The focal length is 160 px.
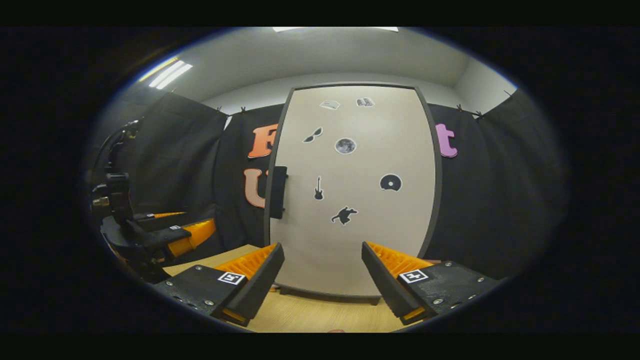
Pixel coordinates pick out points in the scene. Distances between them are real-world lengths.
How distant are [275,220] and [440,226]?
2.884 ft

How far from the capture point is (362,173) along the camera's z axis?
31.1 centimetres

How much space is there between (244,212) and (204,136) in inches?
28.13

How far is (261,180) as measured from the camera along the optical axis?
0.972 metres

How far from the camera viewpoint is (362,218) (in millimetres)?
302

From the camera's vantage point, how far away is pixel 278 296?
42.6cm

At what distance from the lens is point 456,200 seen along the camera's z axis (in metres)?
0.688

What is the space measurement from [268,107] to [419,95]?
112.3 centimetres

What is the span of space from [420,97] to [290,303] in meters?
0.788

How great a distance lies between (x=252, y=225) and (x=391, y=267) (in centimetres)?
108.4

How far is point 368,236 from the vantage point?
294 mm

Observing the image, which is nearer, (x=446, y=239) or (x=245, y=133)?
(x=446, y=239)

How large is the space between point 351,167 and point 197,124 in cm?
116.0

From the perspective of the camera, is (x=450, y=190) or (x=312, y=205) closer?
(x=312, y=205)

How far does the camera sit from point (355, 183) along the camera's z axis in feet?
1.027

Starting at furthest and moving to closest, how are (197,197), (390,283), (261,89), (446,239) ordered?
(261,89) > (197,197) > (446,239) > (390,283)

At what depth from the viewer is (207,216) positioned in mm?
946

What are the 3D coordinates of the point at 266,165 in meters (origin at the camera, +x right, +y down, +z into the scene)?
(-0.348, -0.136, 0.970)

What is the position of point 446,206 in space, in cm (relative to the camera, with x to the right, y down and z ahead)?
(71.9, 14.8, 70.5)

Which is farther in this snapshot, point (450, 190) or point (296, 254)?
point (450, 190)

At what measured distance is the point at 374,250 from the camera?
0.125 m

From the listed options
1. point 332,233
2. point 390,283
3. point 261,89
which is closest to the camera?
point 390,283

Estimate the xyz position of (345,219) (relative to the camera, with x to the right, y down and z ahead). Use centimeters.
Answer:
(5.0, 8.1, 31.2)
